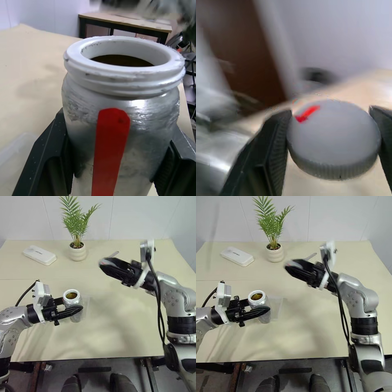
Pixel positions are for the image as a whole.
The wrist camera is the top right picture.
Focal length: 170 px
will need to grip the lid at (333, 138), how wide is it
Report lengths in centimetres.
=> 4.5
